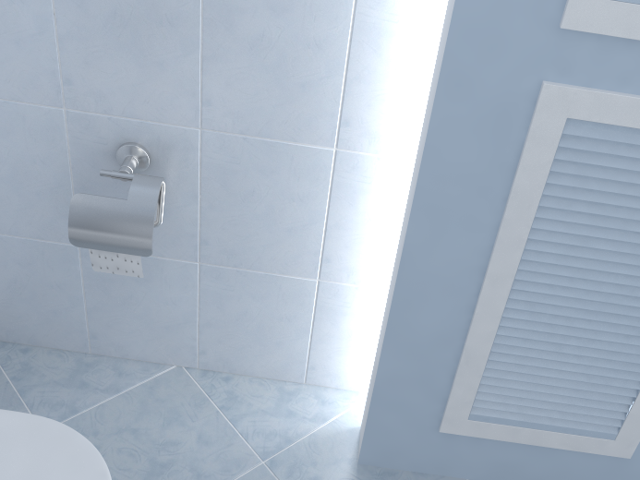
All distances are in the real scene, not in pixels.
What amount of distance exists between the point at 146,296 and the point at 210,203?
0.31m

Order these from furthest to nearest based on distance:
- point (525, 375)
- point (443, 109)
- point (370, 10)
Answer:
point (525, 375), point (370, 10), point (443, 109)

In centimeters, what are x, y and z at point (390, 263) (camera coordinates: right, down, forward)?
(14, 5, 168)

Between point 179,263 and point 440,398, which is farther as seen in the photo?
point 179,263

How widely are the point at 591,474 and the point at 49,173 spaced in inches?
50.4

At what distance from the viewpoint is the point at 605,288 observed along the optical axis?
1.40 m

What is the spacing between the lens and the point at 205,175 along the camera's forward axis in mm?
1594

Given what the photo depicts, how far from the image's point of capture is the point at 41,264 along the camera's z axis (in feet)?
5.88

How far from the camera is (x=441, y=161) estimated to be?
4.19 feet

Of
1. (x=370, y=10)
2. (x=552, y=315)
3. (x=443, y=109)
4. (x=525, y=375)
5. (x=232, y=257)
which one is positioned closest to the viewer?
(x=443, y=109)

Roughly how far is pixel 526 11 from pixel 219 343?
1.09m

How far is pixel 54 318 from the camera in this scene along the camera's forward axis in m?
1.90

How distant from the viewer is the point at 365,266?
5.56 feet

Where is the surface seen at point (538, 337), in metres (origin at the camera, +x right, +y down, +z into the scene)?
(0.40, 0.18, 1.49)

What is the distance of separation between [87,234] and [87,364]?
525 mm

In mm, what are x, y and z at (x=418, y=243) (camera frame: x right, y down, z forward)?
(168, 5, 1386)

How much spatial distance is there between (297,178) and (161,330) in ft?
1.79

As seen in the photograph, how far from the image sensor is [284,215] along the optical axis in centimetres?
163

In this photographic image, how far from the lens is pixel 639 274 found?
137 cm

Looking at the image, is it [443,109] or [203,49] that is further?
[203,49]

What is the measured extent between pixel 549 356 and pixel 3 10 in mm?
1149

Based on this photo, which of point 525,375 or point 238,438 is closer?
point 525,375

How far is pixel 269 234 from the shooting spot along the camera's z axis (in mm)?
1671
